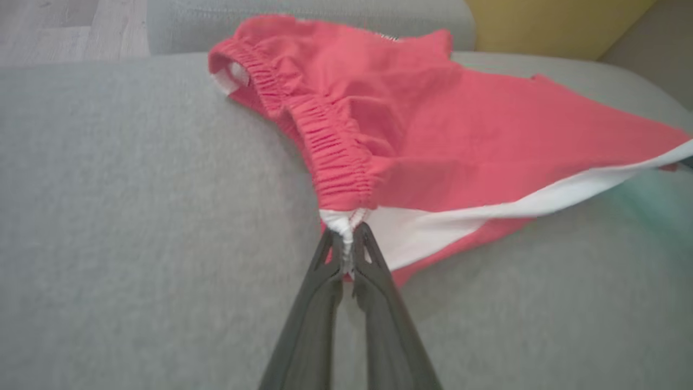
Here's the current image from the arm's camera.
Looking at this photo, what's the depth of pixel (296, 197), in metres? Tell me briefly. Roughly 0.157 meters from the viewpoint.
Let me know the depth of pixel (230, 108). (in metres) Answer in a sentence. I'd estimate 0.189 meters.
For this image, determine the depth of pixel (172, 302). (in metres) Tell me briefly. Looks like 0.119 meters.
What's the distance to pixel (85, 56) from the camera position, in metres? Tell me briefly. 0.688 meters, roughly.
Distance of pixel (505, 136) from the lens, in metres? Tell me briefly. About 0.202 meters from the camera.
